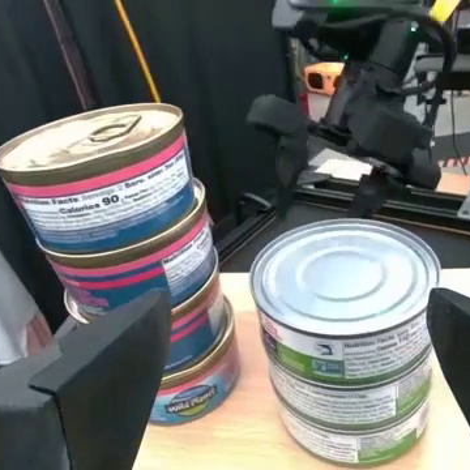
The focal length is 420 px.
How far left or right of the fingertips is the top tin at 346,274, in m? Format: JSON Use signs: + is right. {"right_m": 0.032}
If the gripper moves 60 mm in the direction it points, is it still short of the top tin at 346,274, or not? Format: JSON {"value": true}
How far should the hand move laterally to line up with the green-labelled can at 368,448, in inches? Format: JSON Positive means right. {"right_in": 1.7}
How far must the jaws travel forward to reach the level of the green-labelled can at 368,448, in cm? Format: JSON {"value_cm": 6.1}
